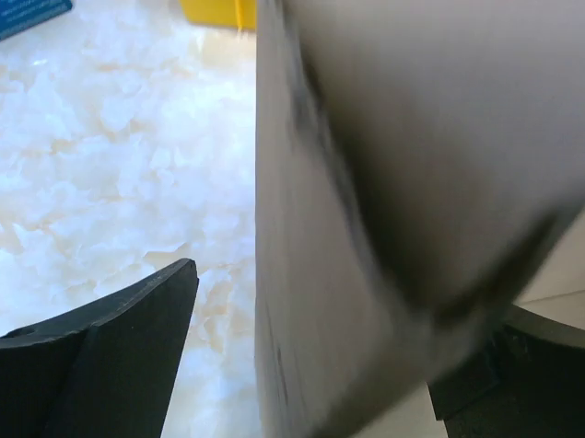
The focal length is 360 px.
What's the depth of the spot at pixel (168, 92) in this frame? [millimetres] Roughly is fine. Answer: ~277 mm
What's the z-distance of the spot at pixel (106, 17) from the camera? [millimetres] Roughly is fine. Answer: ~294 mm
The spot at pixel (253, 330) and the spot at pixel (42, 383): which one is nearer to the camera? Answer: the spot at pixel (42, 383)
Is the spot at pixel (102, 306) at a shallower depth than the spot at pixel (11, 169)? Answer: yep
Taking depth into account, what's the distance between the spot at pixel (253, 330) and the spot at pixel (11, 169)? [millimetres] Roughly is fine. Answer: ~203 mm
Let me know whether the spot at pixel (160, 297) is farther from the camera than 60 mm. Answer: yep
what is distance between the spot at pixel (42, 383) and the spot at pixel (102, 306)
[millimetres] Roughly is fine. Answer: ~32 mm
